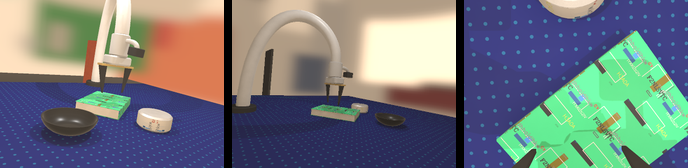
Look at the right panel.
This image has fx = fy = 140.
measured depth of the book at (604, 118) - 14.1cm
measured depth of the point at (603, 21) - 15.6cm
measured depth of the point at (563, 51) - 15.9cm
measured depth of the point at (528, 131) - 14.3cm
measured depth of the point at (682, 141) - 17.1cm
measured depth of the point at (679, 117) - 14.2cm
